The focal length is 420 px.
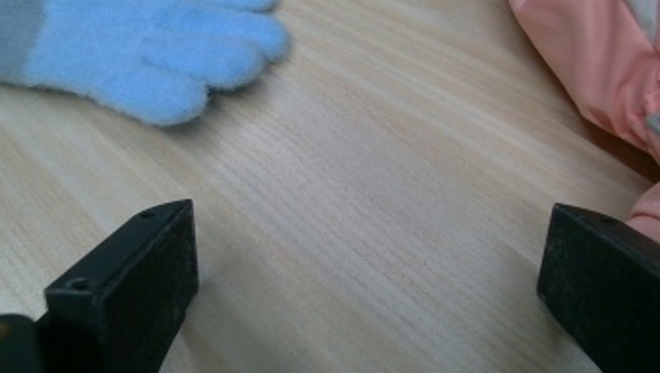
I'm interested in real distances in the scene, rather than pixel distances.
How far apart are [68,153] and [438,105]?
110 millimetres

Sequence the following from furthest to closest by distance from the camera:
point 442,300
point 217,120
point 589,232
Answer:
point 217,120 → point 442,300 → point 589,232

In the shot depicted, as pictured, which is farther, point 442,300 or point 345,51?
point 345,51

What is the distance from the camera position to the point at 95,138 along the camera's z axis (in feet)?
0.40

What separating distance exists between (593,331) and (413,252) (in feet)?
0.14

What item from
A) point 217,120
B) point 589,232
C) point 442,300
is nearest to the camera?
point 589,232

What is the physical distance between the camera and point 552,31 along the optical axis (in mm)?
115

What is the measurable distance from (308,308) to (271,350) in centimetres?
1.3

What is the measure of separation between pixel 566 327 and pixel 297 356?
0.06 meters

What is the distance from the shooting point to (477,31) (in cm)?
14.5

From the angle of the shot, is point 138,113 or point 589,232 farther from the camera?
point 138,113

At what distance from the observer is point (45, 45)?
0.408 ft

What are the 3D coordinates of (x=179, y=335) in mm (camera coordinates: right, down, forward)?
(-35, 34, 96)

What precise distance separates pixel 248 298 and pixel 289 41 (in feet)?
0.28

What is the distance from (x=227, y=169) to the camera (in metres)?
0.12

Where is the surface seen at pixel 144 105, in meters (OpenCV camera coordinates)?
(-0.050, -0.022, 0.112)

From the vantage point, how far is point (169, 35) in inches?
5.01

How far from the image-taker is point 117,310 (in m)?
0.06

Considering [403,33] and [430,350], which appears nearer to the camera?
[430,350]

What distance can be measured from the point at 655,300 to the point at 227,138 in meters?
0.10

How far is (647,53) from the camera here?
95 millimetres

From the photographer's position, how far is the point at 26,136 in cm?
12.4

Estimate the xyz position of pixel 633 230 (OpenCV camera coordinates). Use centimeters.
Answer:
(5.3, 0.8, 7.4)
